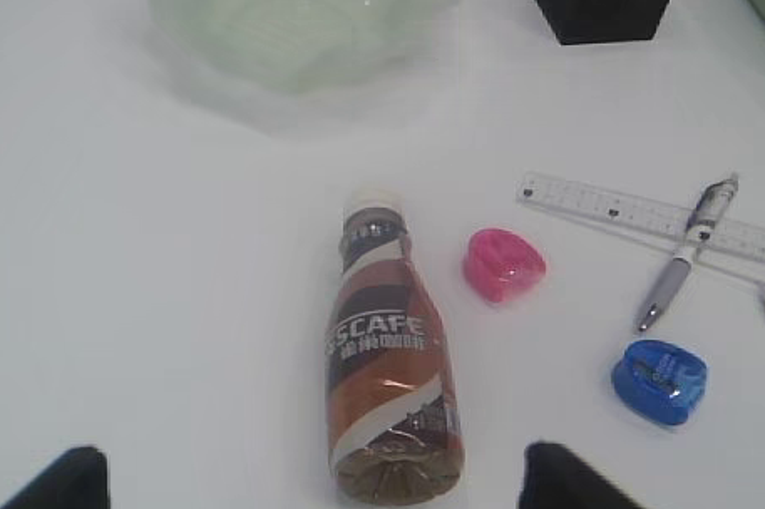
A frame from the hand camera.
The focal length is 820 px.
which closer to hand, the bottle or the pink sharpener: the bottle
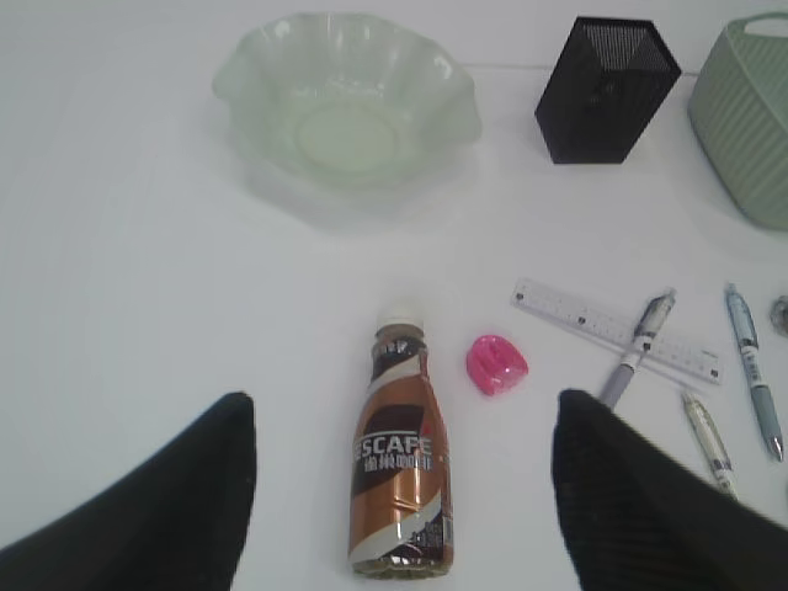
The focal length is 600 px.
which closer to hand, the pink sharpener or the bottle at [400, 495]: the bottle
